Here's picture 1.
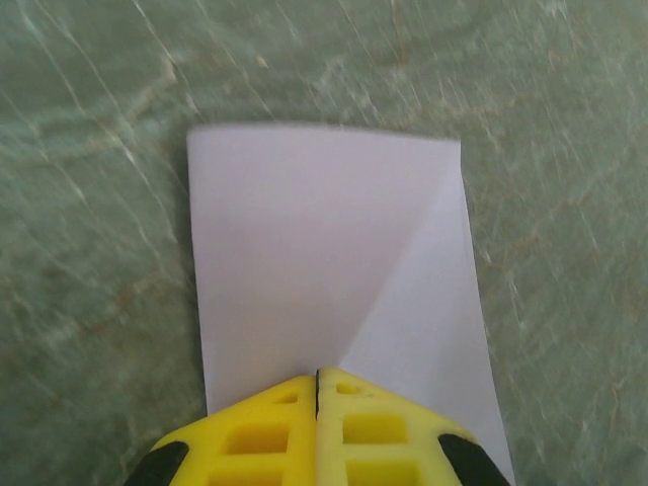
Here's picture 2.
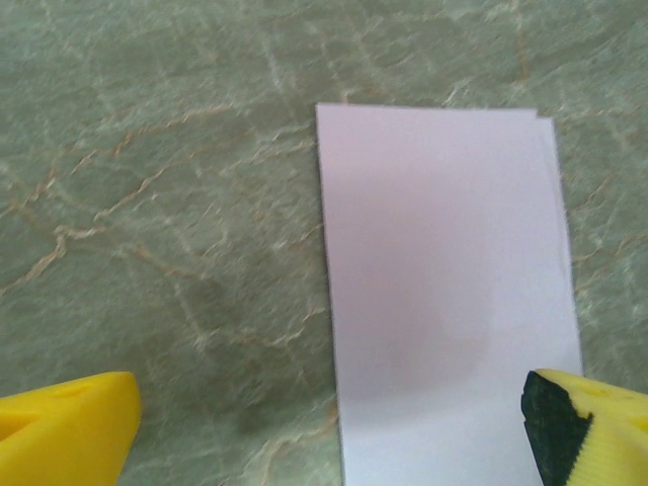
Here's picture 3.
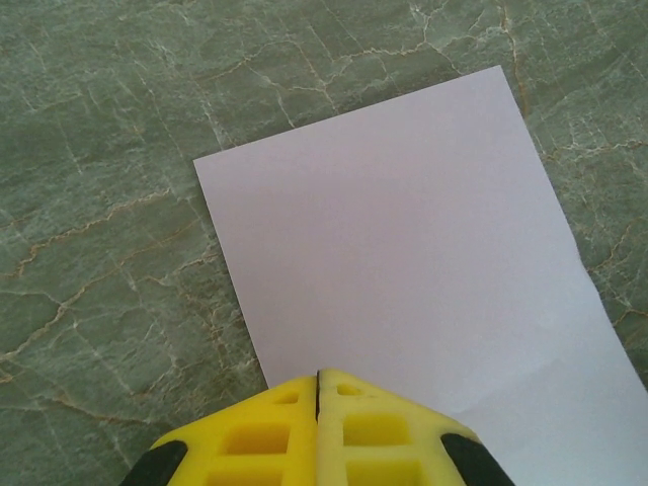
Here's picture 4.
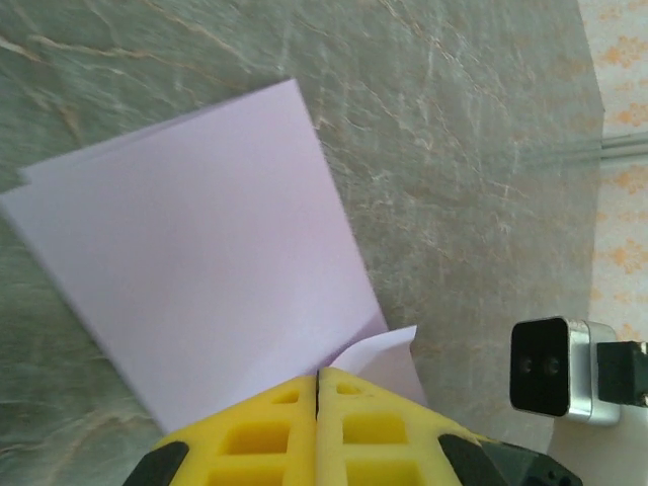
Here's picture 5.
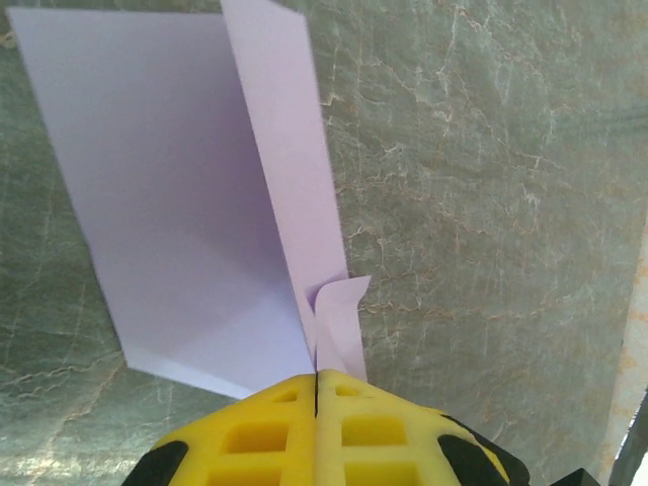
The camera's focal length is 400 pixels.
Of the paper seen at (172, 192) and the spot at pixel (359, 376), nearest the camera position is the paper seen at (172, 192).
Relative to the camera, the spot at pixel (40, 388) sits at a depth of 10.9 cm.
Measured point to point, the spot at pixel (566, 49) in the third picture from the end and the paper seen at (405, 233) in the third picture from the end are 9.5 cm apart.
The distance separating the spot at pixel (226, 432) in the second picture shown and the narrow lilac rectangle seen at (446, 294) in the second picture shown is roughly 8.9 cm.
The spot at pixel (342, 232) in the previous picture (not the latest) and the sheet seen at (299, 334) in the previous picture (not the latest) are 4.7 cm apart.
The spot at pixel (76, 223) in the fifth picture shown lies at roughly 11.2 cm from the camera.
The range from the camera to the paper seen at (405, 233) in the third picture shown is 12.2 cm.
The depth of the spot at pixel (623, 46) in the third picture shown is 15.0 cm.
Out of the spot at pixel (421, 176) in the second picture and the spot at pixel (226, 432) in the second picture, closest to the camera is the spot at pixel (226, 432) in the second picture.
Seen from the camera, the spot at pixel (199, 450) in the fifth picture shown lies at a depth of 6.0 cm.
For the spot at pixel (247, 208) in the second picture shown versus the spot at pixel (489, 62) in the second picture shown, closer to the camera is the spot at pixel (247, 208) in the second picture shown.
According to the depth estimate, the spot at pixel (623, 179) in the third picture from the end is 14.3 cm from the camera.
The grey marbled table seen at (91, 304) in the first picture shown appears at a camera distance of 7.5 cm.
